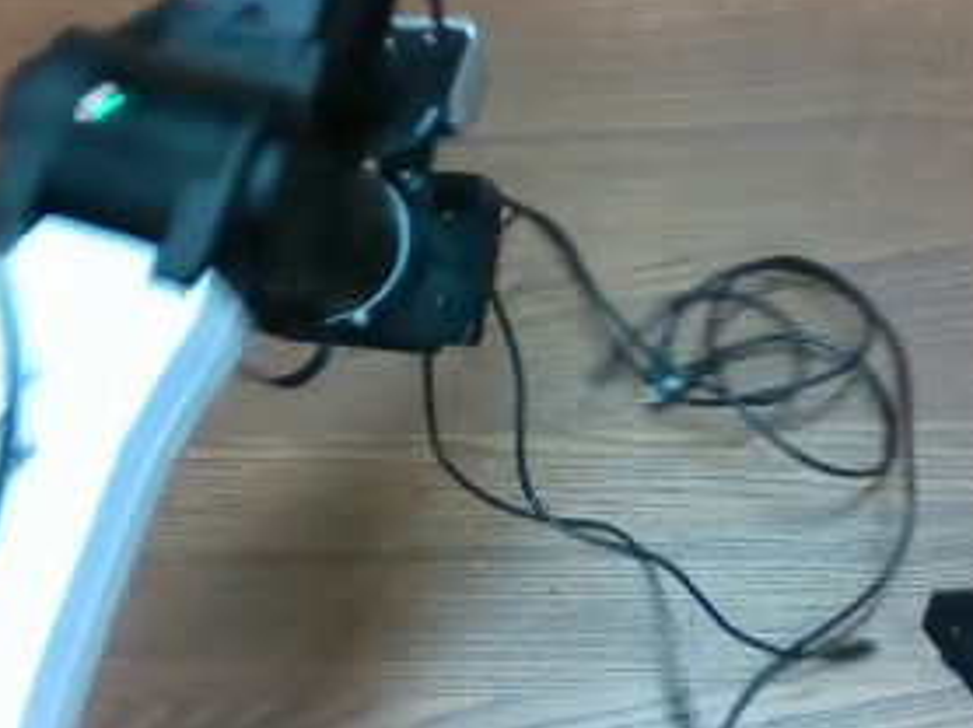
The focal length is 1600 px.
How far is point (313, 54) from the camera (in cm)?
49.2
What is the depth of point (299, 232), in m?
0.472
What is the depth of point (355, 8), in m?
0.517
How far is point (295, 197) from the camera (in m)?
0.460
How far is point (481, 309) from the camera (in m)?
0.600
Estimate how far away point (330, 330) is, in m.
0.615
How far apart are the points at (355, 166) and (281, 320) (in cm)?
8.4
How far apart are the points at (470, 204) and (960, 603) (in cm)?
23.1
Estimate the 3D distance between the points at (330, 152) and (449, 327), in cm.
13.0
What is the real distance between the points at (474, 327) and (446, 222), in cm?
4.2
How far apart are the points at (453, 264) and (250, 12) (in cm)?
13.6
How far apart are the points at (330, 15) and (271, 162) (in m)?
0.089
